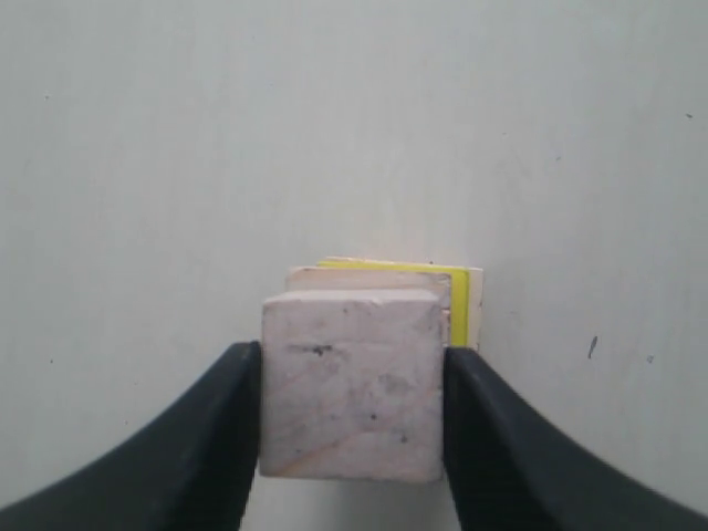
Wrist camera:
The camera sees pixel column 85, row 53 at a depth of 40.1 centimetres.
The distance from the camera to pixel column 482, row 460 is 9.5 centimetres.
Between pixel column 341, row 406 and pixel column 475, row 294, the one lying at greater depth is pixel column 475, row 294.
